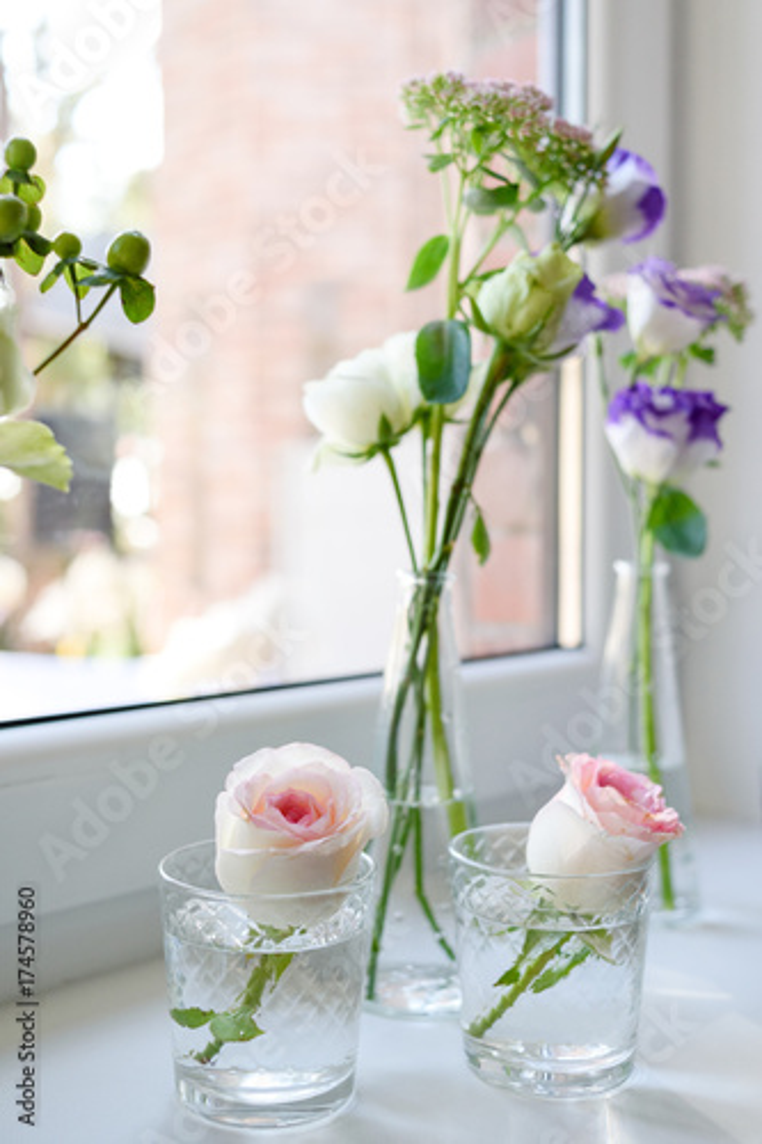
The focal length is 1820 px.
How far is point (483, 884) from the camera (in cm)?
66.4
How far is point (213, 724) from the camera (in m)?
0.788
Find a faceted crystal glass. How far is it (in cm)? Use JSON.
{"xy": [264, 994], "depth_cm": 62.8}
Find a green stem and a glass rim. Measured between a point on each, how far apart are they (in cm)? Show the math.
Green stem: at (651, 685), depth: about 86.0 cm
Glass rim: at (291, 895), depth: about 61.1 cm
Difference in the image plane: about 16.7 cm
Depth difference = 86.0 - 61.1 = 24.9 cm
Distance = sqrt(difference in the image plane^2 + depth difference^2) = sqrt(16.7^2 + 24.9^2) = 30.0 cm
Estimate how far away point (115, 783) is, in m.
0.752
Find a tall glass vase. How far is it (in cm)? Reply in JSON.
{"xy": [422, 808], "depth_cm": 74.2}
